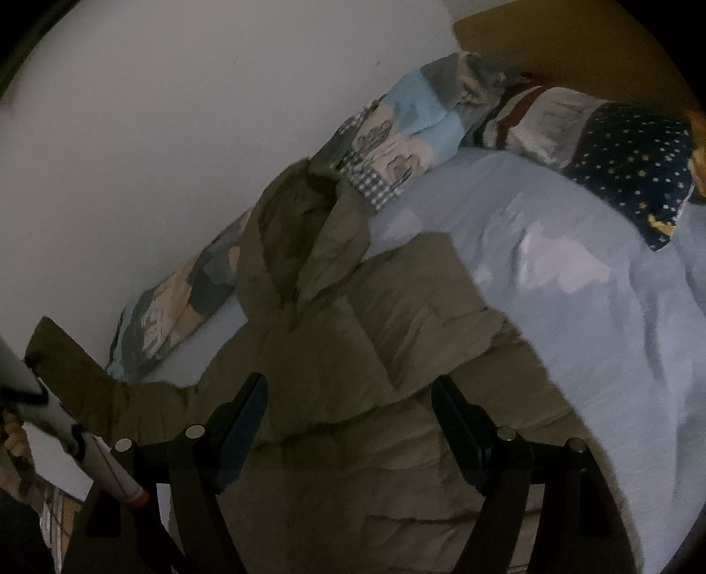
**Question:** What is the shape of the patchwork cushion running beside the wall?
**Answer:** Long and tube-like

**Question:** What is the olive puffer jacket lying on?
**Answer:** A bed with a pale blue-grey sheet

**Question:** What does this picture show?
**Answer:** A hooded olive puffer jacket is spread out on a bed with patchwork cushions around its edge, seen past dark gripper fingers.

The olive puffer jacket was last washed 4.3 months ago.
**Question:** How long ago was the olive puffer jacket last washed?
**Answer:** 4.3 months ago

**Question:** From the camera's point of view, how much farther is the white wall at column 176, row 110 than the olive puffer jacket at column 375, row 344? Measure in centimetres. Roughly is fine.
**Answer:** about 40 centimetres

